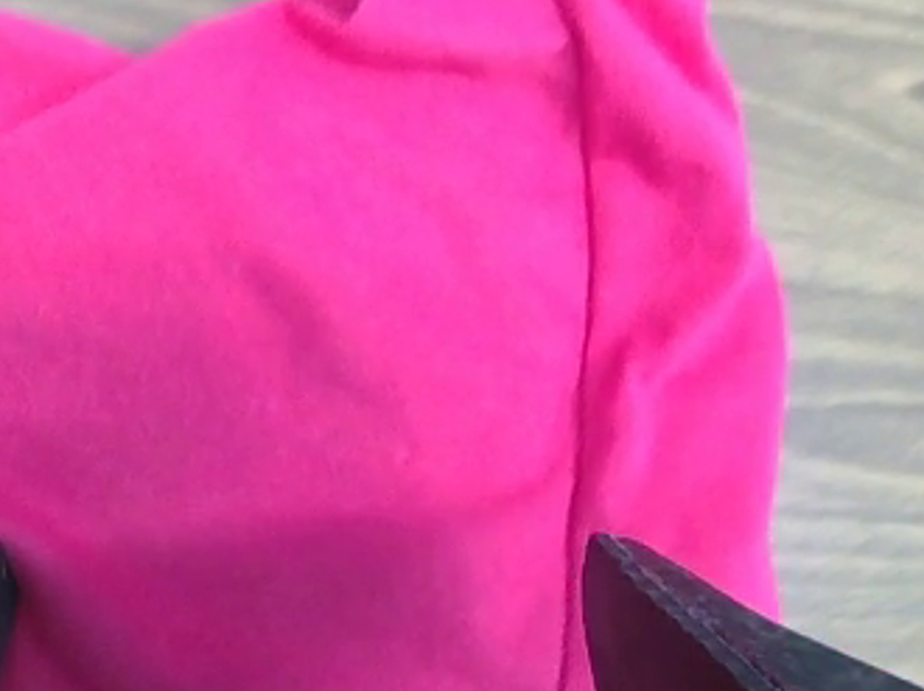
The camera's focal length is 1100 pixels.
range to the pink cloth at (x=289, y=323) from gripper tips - 3.6 centimetres.
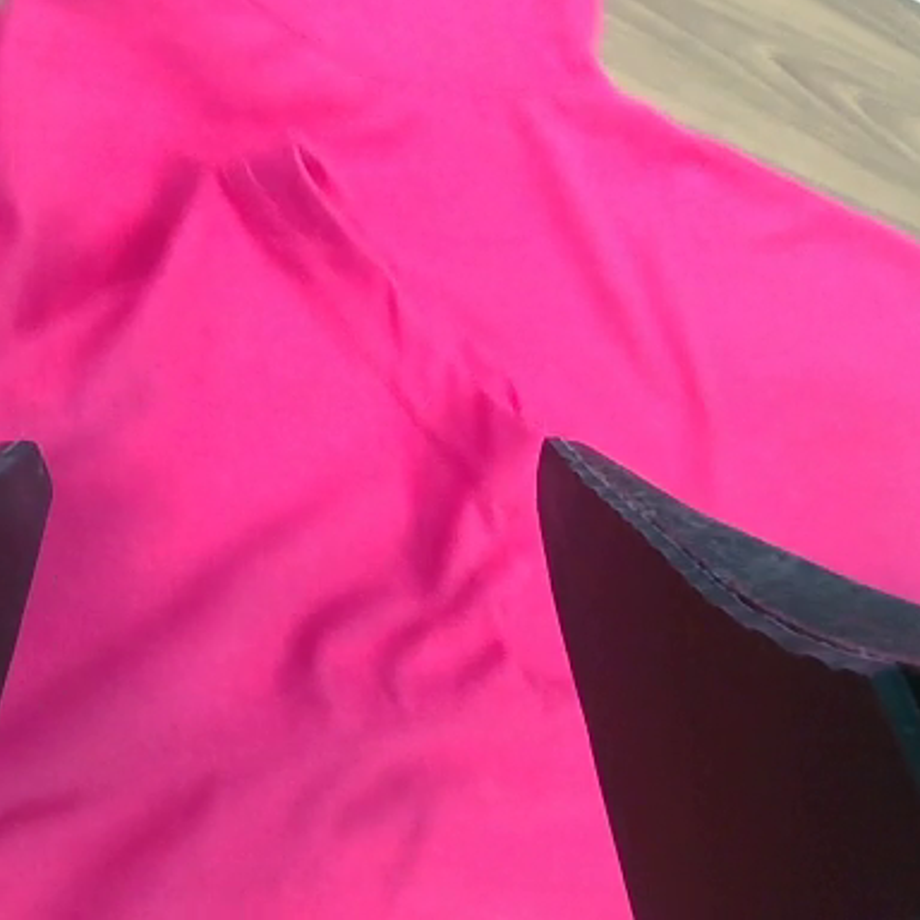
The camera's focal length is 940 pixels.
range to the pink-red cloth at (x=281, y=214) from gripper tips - 12.3 centimetres.
